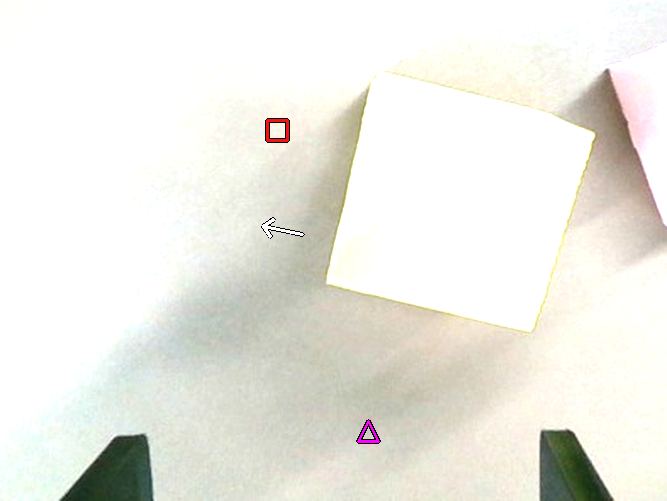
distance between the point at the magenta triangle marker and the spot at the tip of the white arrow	9.5 cm
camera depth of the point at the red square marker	23.9 cm
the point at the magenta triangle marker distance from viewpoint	27.2 cm
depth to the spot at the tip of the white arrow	25.1 cm
